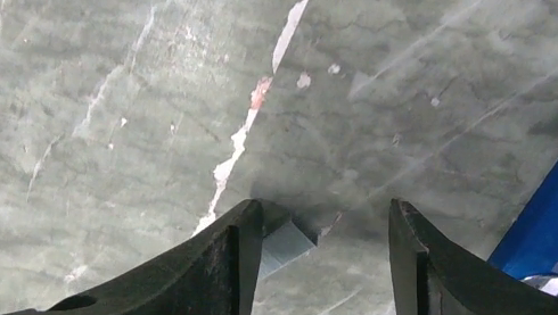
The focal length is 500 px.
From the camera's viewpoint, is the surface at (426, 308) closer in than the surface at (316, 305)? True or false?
True

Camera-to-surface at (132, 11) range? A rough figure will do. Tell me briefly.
13 cm.

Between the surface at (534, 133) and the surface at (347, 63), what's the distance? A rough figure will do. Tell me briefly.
6 cm or so.

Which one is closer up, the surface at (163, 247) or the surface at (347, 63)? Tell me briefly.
It's the surface at (347, 63).

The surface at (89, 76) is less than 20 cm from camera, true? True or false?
True

